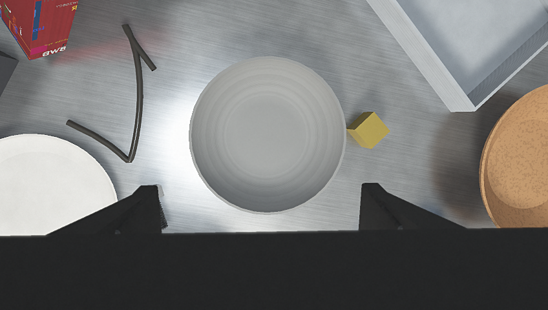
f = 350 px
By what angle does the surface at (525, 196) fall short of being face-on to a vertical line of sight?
0°

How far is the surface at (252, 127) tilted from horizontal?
0°

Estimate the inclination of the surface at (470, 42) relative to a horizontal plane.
0°

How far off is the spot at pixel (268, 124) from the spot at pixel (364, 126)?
4 inches

